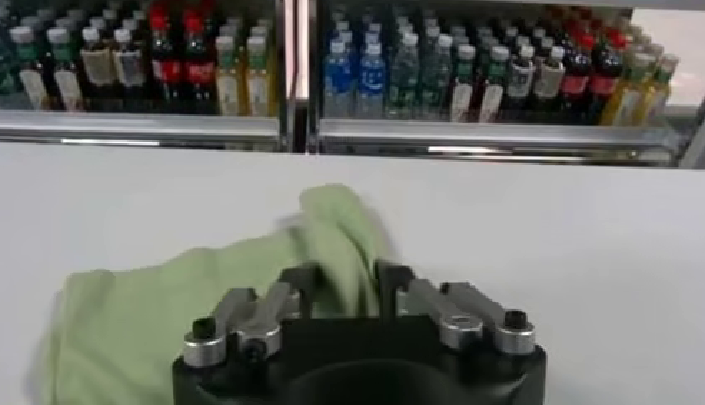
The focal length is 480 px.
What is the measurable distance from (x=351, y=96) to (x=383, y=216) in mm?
917

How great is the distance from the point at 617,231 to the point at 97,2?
133.7 centimetres

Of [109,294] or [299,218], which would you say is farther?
[299,218]

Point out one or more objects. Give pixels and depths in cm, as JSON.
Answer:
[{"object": "cloth", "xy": [345, 245], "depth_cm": 25.7}]

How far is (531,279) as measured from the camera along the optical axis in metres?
0.24

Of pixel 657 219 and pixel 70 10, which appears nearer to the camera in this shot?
pixel 657 219

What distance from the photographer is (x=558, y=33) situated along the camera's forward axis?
1.19 m

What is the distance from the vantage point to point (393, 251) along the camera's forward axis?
246mm

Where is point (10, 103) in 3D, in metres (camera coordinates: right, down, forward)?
(-0.802, -0.231, 1.120)

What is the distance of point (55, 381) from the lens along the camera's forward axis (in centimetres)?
18.0

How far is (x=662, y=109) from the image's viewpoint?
1.18m

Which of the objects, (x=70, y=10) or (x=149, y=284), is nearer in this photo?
(x=149, y=284)

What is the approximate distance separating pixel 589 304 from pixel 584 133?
3.424 feet

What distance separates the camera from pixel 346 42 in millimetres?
1121

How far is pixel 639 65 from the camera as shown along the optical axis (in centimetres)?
112.4

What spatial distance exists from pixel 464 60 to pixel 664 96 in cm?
52.8

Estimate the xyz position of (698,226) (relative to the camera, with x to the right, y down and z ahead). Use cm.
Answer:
(21.0, 1.5, 28.1)

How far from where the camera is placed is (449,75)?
1.14m
